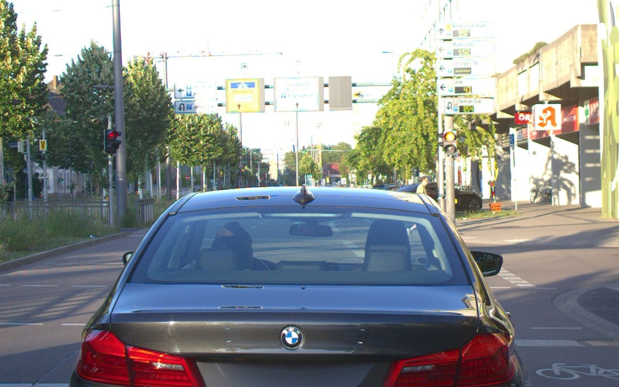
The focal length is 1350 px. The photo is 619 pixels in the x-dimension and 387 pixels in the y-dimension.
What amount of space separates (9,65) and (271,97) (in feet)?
136

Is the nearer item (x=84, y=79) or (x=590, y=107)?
(x=84, y=79)

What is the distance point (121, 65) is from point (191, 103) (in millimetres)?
23556

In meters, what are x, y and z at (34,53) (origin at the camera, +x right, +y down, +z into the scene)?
(-7.05, -3.57, 34.36)

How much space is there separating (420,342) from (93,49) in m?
48.3

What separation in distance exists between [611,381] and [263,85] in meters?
65.2

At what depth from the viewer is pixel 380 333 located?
15.0ft

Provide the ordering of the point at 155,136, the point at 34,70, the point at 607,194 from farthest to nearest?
the point at 155,136
the point at 607,194
the point at 34,70

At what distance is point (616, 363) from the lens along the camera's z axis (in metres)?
11.4

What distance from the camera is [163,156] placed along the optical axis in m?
72.2

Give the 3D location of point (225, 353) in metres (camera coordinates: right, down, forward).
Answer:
(-0.29, 0.54, 4.58)

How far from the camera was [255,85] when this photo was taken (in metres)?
75.1

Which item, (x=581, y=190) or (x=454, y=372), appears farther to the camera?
(x=581, y=190)

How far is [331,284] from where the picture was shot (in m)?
5.11

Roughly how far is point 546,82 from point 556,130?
23.1ft

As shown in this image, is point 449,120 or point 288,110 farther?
point 288,110

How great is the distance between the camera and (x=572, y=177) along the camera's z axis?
62594 millimetres

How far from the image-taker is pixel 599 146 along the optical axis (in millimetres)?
55386

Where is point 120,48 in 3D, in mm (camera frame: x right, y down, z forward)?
(-7321, -5574, 52243)

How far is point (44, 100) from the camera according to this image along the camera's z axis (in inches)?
1374

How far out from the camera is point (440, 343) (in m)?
4.56

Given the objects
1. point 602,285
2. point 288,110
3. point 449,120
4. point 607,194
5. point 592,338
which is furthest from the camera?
point 288,110

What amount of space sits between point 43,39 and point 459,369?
31.1 metres
